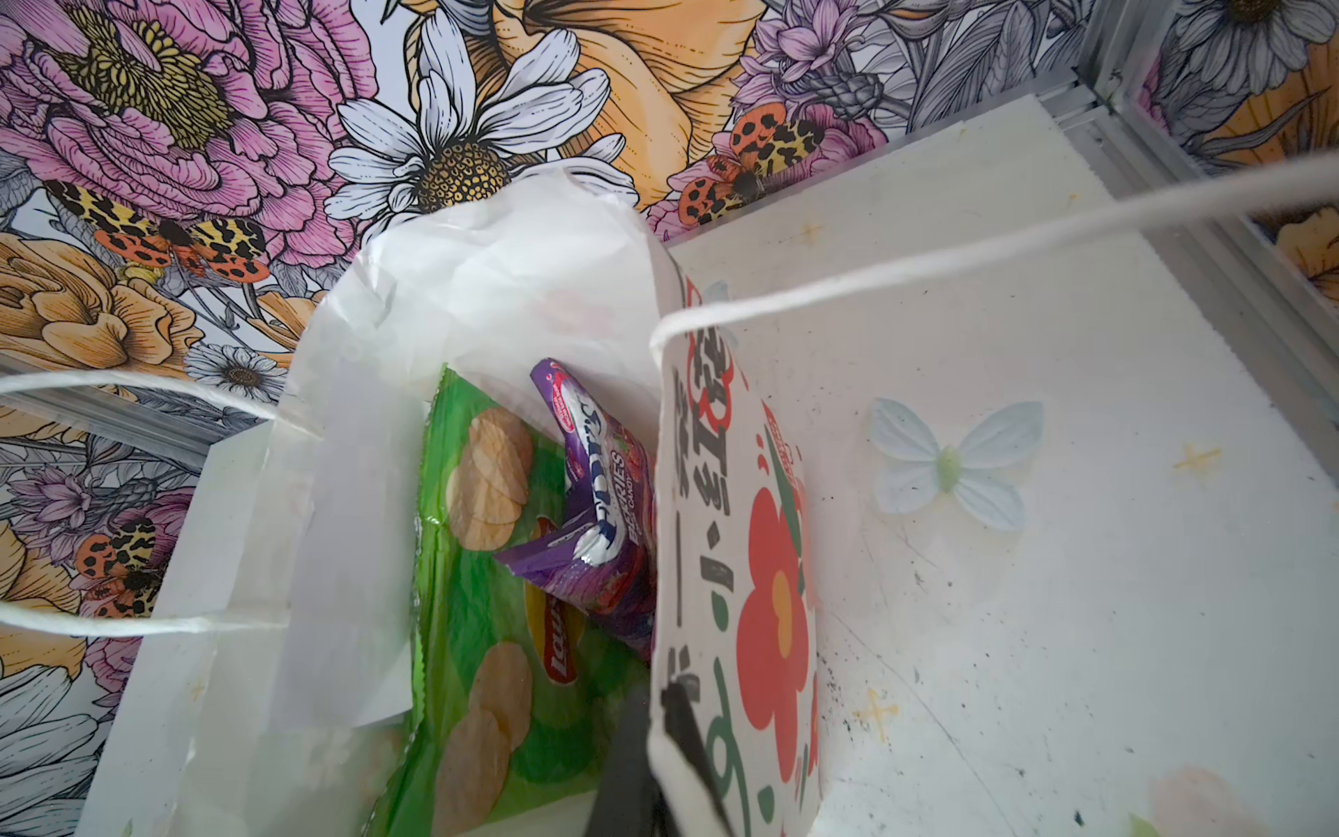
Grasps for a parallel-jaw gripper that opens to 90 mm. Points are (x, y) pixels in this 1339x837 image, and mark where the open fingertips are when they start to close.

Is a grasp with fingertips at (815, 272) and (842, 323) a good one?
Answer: Yes

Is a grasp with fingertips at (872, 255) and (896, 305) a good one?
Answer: Yes

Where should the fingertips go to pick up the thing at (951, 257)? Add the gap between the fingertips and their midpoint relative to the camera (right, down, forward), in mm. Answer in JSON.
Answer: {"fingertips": [[849, 259], [872, 319]], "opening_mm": 64, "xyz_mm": [171, -121, 389]}

